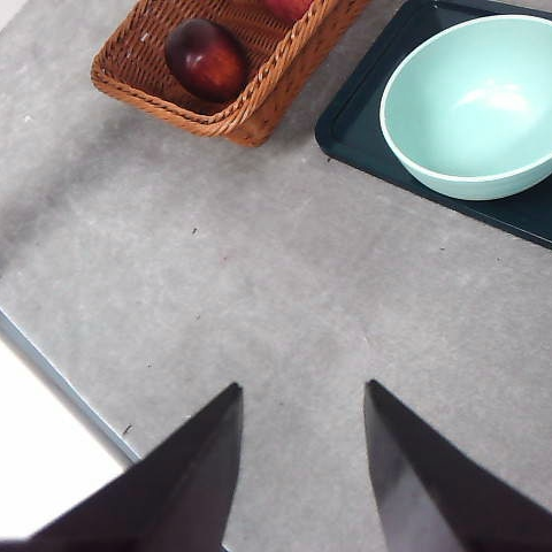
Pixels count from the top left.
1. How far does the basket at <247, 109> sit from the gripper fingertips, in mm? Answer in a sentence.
Measured from the fingertips, the basket at <247, 109> is 284 millimetres away.
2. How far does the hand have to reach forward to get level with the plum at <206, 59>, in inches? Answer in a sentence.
Measured along the approach axis, the fingertips are short of the plum at <206, 59> by 13.6 inches.
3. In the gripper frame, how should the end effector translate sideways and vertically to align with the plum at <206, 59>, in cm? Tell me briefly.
Shift 7.6 centimetres left and 8.2 centimetres up.
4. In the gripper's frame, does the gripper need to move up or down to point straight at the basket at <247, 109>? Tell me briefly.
Move the gripper up.
